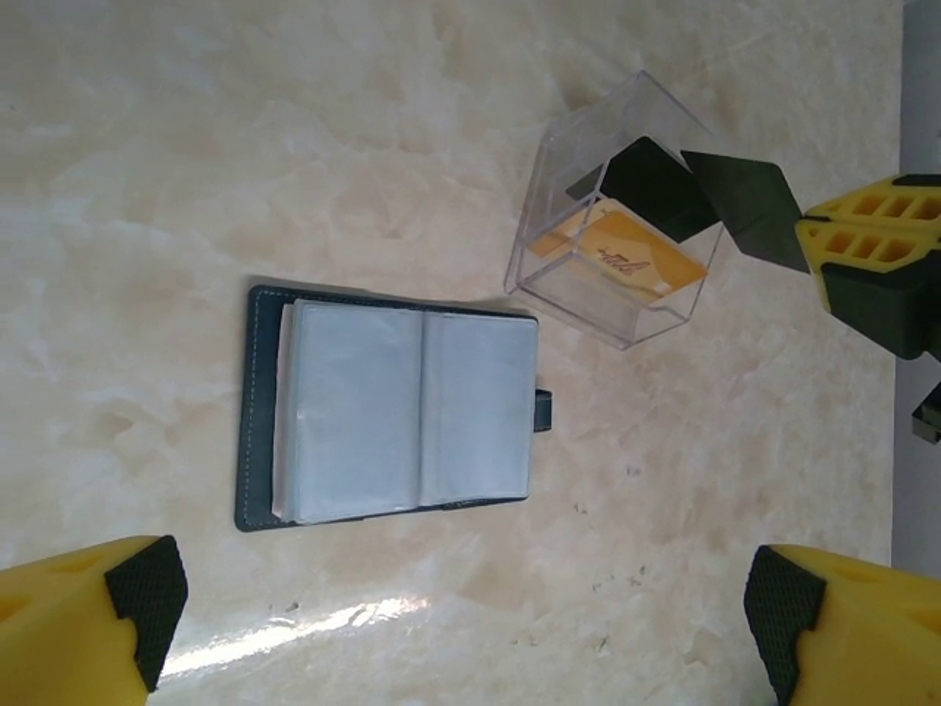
The forward distance from the fingertips along the tool axis to the card holder @ (390, 414) is 16.3 cm.
The left/right gap between the gripper fingers and the card holder @ (390, 414) measures 3.5 cm left.
